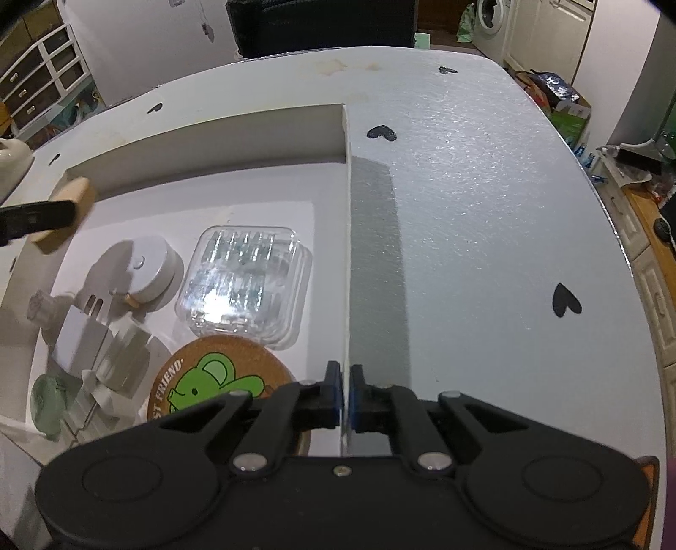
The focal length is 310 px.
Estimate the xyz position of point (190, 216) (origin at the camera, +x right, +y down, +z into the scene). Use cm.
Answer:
(-12.4, -6.2, 22.7)

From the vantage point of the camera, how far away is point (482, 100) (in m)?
0.29

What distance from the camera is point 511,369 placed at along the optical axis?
0.16 m

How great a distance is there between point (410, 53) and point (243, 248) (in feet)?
1.27

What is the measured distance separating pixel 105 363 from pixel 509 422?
205 mm

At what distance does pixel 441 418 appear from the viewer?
3.18 inches

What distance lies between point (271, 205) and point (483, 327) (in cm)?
17.0

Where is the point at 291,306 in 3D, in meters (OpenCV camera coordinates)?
(-0.032, 0.008, 0.186)

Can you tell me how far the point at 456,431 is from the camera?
2.78 inches

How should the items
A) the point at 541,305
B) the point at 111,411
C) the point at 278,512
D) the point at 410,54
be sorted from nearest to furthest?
the point at 278,512, the point at 111,411, the point at 541,305, the point at 410,54

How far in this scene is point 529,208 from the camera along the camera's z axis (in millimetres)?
212

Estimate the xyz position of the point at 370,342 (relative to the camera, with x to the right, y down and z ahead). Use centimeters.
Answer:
(1.4, 2.7, 17.5)

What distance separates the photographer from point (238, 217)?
0.726 feet

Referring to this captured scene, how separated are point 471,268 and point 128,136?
1.470ft

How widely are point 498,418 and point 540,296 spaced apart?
0.474 ft

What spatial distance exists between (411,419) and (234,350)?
4.83 inches

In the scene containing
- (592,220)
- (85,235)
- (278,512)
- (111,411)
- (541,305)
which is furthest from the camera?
(85,235)

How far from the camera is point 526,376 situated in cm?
15.9

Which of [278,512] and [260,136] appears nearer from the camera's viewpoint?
[278,512]

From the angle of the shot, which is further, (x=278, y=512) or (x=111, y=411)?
(x=111, y=411)

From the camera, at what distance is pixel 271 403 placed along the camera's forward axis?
0.268 feet

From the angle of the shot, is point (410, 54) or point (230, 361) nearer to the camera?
point (230, 361)

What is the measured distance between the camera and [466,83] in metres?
0.31
